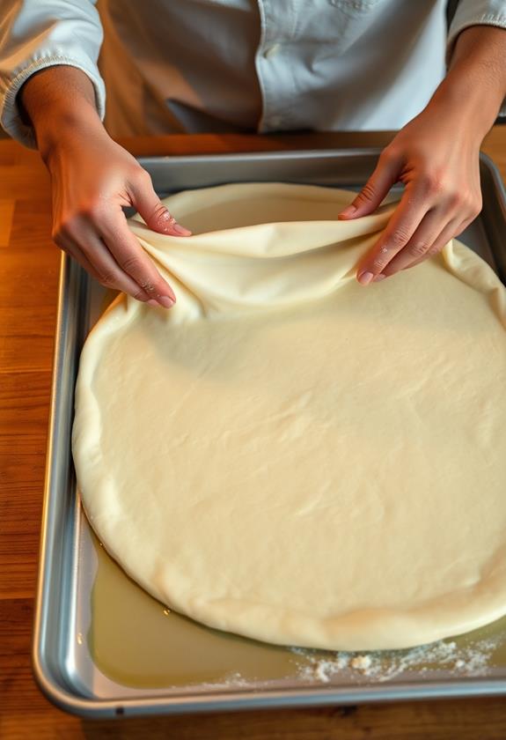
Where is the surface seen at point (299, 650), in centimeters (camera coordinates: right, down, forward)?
(5, 28, 68)

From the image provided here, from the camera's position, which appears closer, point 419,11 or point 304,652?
point 304,652

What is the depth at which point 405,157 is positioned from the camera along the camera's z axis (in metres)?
0.83

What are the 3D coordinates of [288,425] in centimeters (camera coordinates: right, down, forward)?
(4, 6, 82)

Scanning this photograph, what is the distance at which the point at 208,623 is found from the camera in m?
0.69

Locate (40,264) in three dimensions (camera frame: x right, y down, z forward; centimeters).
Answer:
(-31, -16, 103)

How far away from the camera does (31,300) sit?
992 mm

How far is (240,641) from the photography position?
692mm

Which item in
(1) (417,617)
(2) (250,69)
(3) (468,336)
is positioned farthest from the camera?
(2) (250,69)

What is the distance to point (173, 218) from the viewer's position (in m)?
0.93

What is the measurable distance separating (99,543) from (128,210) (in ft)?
1.71

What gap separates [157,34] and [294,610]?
886 millimetres

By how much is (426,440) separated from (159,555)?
325 millimetres

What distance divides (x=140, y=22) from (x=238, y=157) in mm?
275

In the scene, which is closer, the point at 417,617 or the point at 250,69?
the point at 417,617

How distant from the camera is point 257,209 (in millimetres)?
1030

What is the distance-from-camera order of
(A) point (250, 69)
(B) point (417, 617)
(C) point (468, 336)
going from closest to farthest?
(B) point (417, 617)
(C) point (468, 336)
(A) point (250, 69)

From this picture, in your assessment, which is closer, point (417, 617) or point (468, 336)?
point (417, 617)

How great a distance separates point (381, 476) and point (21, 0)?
0.75 m

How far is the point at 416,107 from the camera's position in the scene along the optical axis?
48.7 inches

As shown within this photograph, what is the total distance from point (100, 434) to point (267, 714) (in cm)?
36

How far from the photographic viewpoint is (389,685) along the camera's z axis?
0.61m

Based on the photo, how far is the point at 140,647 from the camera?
2.28 ft
